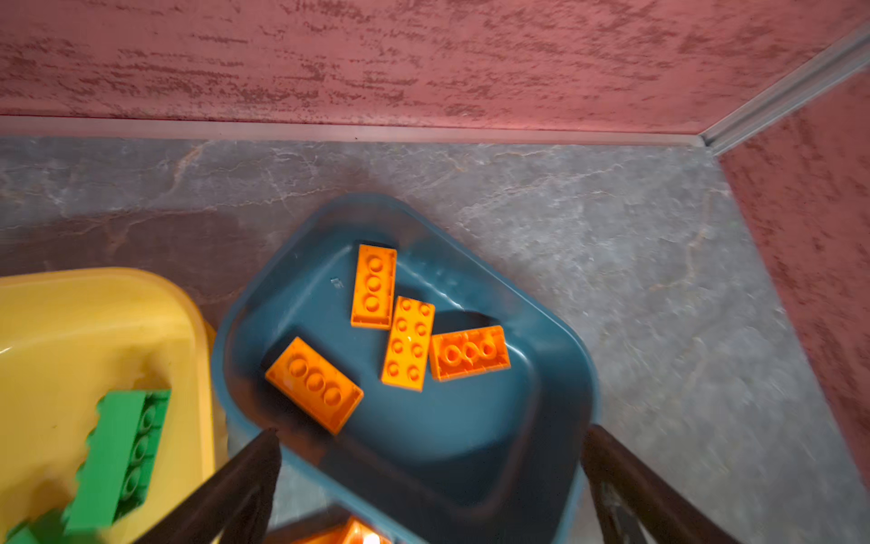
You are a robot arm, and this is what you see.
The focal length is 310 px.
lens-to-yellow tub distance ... 20.4 cm
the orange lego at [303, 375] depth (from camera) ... 22.1 cm
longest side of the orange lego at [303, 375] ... 6.5 cm
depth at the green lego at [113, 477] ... 16.7 cm
